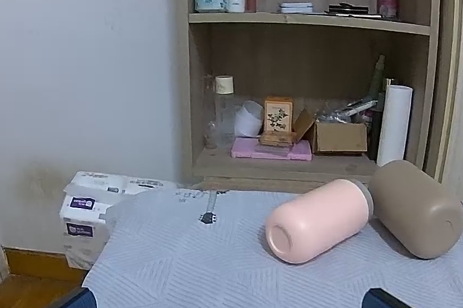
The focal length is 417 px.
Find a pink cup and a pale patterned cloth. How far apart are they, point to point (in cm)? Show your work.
Pink cup: at (317, 220), depth ≈ 38.1 cm
Pale patterned cloth: at (220, 297), depth ≈ 34.8 cm
Gap in the image plane ≈ 11.0 cm
Depth gap = 38.1 - 34.8 = 3.3 cm
Total distance = √(gap in the image plane² + depth gap²) = √(11.0² + 3.3²) = 11.5 cm
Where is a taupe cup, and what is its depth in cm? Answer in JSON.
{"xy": [416, 207], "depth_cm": 37.9}
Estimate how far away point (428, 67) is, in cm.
69.7
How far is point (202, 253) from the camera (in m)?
0.408
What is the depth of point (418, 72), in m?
0.746
